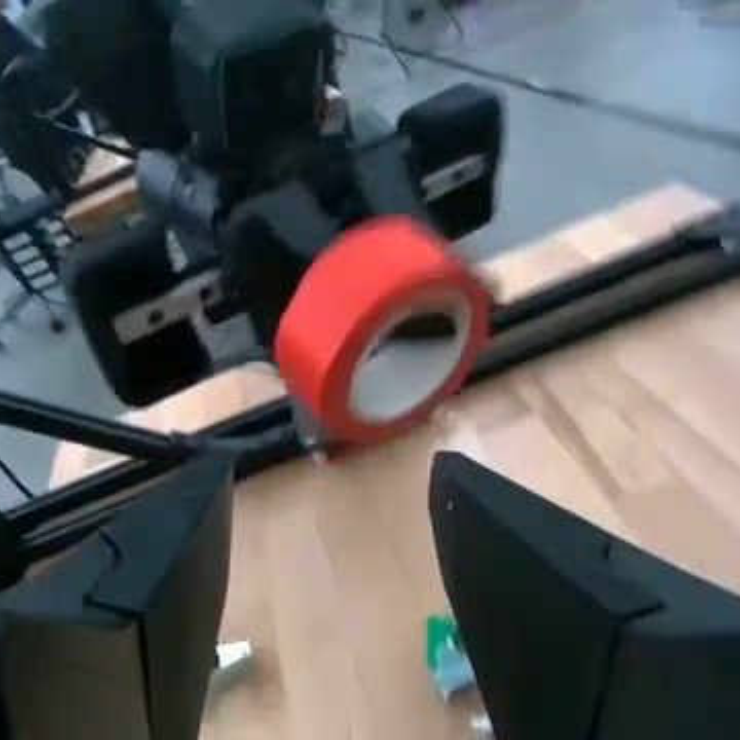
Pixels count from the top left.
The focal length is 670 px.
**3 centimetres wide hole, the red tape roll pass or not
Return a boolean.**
false

